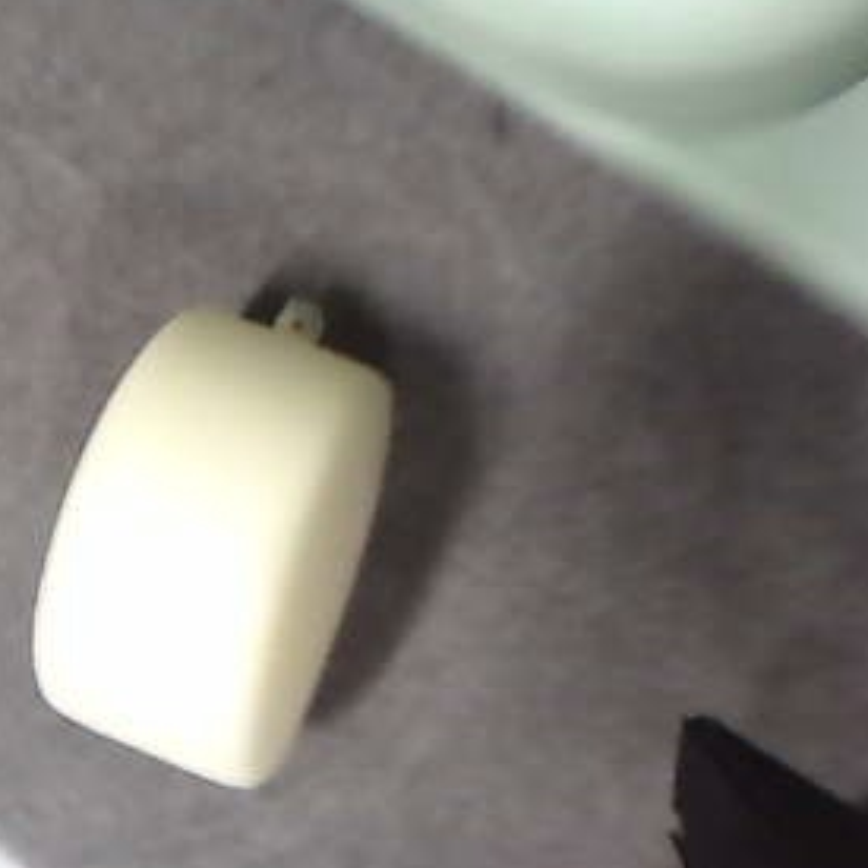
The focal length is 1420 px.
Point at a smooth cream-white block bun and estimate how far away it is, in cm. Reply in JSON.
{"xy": [209, 541], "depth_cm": 18.1}
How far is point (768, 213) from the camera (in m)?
0.142
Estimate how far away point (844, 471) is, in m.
0.194
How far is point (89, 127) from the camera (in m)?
0.226
